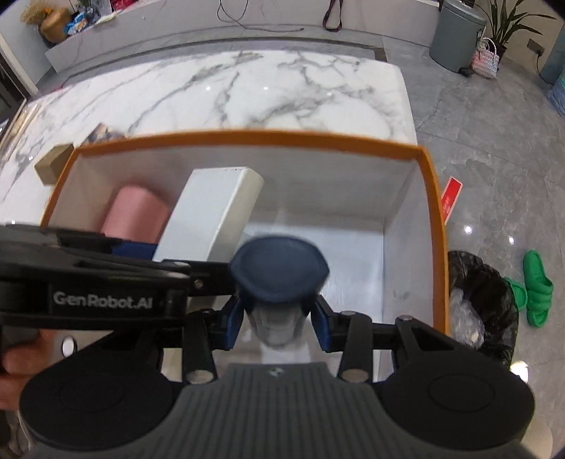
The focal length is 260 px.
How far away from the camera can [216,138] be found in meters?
0.17

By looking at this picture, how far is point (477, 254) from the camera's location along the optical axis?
2.138 feet

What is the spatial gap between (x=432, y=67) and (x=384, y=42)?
29.9 centimetres

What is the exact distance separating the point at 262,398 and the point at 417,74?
4.544ft

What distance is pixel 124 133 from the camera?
0.34 m

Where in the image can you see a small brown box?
(53, 166)

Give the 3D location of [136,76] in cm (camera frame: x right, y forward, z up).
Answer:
(-29.4, 40.9, 33.4)

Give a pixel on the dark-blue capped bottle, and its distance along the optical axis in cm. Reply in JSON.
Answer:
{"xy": [279, 268], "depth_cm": 10.1}

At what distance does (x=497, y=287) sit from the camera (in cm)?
42.7

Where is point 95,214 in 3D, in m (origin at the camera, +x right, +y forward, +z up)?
(-0.185, 0.219, 0.024)

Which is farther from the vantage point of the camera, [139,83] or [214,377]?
[139,83]

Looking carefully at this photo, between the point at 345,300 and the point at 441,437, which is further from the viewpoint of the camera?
the point at 345,300

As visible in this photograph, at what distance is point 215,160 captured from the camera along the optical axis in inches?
7.67

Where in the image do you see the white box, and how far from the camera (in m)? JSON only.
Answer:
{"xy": [212, 215], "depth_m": 0.152}

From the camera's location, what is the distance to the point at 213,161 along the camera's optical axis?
195 millimetres

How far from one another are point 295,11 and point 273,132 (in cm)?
151.7

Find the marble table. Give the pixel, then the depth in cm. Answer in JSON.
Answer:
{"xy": [247, 88], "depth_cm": 34.7}

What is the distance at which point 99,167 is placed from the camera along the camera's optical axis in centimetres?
20.4

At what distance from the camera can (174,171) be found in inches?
8.32

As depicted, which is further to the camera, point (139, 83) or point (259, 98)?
point (139, 83)

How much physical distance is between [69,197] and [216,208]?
15.6cm
